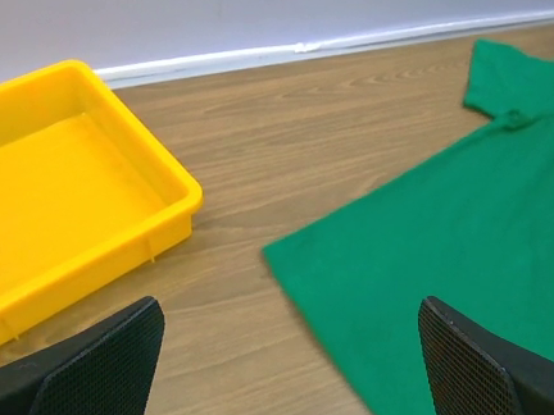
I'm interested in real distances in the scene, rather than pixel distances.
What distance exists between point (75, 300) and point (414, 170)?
36.8 cm

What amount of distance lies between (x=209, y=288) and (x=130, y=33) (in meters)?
0.36

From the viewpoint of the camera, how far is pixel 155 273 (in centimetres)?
46.2

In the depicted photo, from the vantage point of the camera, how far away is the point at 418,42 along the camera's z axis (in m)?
0.72

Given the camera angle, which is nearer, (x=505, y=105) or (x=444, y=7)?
(x=505, y=105)

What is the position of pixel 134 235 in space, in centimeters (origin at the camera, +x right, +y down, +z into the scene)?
(-11.5, 2.3, 41.2)

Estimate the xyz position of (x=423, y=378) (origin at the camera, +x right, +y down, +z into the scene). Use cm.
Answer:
(12.3, 14.3, 40.3)

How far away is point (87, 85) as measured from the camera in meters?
0.54

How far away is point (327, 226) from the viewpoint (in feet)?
1.65

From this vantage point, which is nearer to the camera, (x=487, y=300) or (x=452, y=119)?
(x=487, y=300)

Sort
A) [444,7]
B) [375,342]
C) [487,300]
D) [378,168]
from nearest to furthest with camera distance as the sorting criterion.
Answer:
[375,342]
[487,300]
[378,168]
[444,7]

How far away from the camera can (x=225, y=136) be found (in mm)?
580

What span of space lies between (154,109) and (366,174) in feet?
0.85

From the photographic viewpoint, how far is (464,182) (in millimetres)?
547

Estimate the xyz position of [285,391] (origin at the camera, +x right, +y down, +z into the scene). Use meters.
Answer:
(0.007, 0.148, 0.394)

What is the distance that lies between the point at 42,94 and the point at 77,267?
243 millimetres

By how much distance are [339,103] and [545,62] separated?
1.055ft

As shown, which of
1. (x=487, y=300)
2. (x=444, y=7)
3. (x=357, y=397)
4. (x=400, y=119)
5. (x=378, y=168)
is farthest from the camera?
(x=444, y=7)

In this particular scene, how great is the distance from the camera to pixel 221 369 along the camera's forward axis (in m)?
0.41

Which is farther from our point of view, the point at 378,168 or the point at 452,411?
the point at 378,168

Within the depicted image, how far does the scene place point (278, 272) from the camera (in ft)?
1.53

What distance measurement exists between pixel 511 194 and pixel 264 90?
1.039ft

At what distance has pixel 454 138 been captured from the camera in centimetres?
59.5
